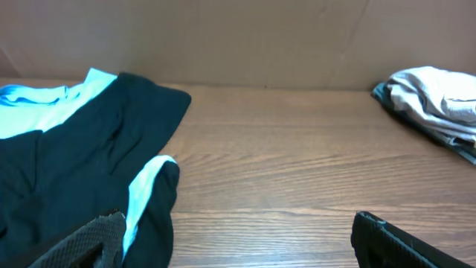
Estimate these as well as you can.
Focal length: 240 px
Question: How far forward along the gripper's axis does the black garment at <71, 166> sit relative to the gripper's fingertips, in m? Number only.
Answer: 0.241

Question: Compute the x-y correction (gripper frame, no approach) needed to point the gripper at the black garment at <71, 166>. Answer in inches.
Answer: left 10.2, down 5.4

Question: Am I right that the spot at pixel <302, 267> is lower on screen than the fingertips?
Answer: yes

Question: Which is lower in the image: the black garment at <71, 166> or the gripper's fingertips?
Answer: the gripper's fingertips

